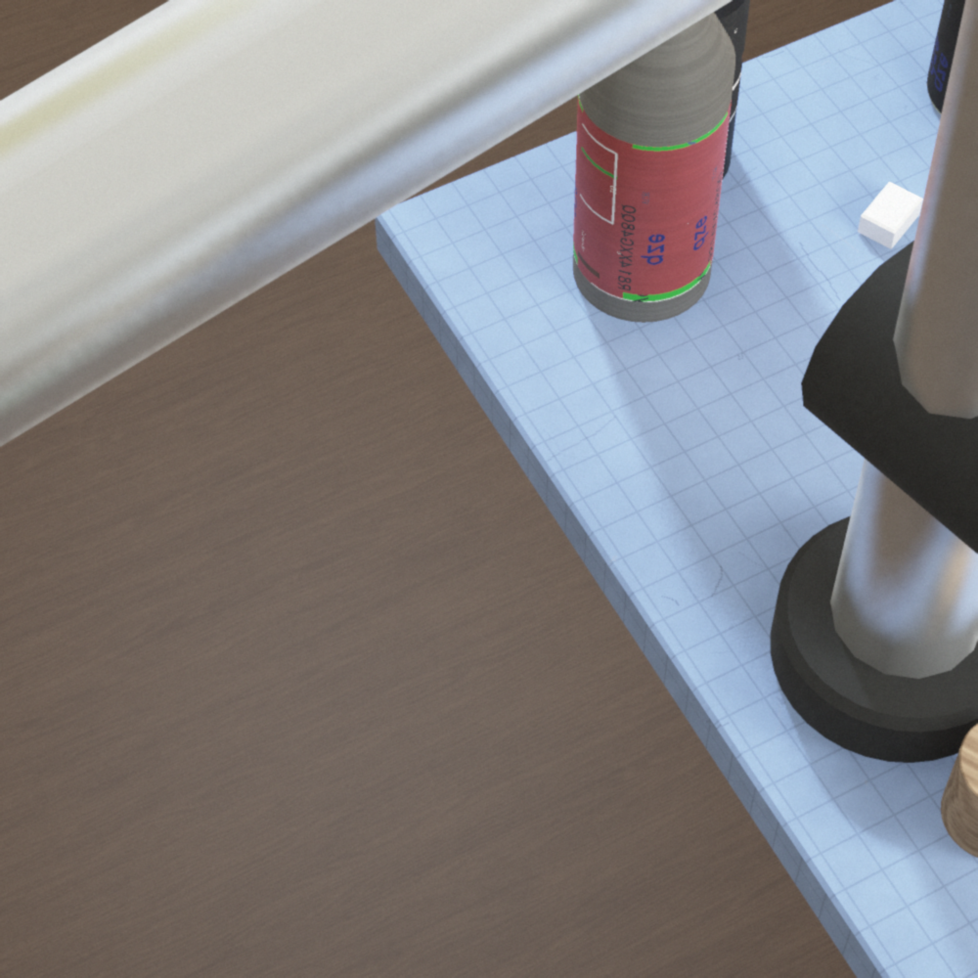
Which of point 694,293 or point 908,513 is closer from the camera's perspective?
point 908,513

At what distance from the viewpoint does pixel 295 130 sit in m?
0.427

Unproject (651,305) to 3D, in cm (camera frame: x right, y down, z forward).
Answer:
(7.4, -8.3, 98.5)

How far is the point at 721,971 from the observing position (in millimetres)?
1777

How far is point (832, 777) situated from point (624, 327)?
240 mm

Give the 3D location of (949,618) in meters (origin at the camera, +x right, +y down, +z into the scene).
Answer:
(0.173, 0.049, 0.815)

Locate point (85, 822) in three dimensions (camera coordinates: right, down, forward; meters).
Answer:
(-0.346, 0.285, 1.857)

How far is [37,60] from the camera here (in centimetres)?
235.7

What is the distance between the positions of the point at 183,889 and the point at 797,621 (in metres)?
1.067

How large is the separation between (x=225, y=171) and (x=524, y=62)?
65mm

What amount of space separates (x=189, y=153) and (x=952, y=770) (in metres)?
0.513

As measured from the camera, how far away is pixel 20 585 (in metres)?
1.989

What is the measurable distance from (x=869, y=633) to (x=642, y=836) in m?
1.034

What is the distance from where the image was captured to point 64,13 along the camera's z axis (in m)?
2.397

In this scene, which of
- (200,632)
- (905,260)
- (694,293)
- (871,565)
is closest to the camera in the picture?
(905,260)

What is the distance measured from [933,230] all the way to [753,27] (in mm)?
1776

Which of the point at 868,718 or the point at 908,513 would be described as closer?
the point at 908,513

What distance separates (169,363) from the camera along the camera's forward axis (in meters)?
2.127

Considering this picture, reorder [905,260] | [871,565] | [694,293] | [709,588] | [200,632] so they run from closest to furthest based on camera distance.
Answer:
[905,260], [871,565], [709,588], [694,293], [200,632]

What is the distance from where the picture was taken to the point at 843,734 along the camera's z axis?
2.827 feet

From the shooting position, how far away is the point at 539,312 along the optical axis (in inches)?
39.32

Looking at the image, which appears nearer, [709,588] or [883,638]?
[883,638]

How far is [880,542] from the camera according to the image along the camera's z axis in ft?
2.591
